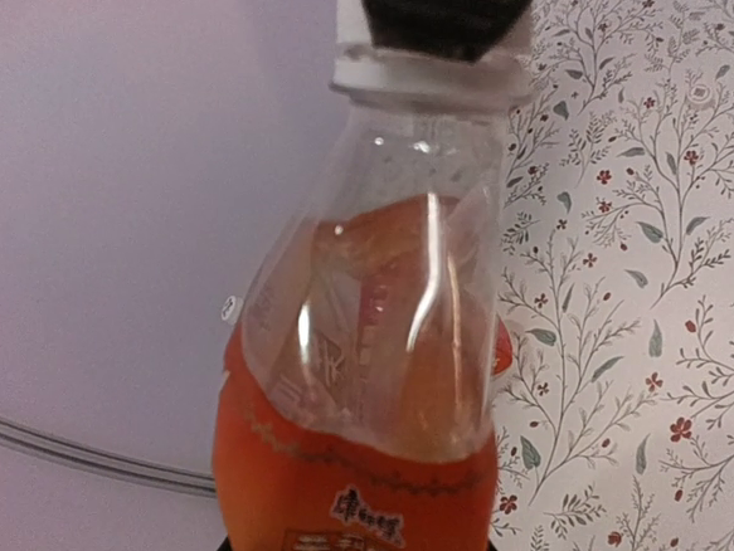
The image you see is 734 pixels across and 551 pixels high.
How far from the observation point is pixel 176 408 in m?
0.62

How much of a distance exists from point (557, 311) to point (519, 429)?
11.6 cm

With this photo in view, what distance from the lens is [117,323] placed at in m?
0.55

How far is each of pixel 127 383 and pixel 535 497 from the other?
0.57 m

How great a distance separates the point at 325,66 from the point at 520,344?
557 millimetres

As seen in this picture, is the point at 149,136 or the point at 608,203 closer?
the point at 608,203

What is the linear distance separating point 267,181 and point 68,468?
554 mm

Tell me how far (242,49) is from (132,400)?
0.58m

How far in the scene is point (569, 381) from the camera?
0.34 meters

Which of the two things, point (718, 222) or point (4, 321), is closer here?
point (718, 222)

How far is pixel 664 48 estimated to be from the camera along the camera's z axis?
0.37 m

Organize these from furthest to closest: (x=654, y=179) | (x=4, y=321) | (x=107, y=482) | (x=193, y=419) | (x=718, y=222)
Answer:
1. (x=193, y=419)
2. (x=107, y=482)
3. (x=4, y=321)
4. (x=654, y=179)
5. (x=718, y=222)

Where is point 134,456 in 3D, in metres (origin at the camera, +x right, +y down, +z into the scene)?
(-0.378, 0.297, 0.588)

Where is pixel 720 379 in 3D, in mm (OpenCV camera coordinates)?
(269, 80, 244)

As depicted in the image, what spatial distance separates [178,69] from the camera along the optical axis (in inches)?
21.31

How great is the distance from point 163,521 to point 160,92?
628 millimetres

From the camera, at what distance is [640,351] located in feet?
1.00

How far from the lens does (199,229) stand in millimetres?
608

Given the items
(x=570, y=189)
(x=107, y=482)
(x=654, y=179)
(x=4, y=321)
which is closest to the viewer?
(x=654, y=179)

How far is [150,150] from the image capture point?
544 millimetres

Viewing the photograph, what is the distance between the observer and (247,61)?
59.9cm

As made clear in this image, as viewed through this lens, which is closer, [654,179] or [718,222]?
[718,222]

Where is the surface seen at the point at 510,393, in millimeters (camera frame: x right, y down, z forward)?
(137, 112, 383)
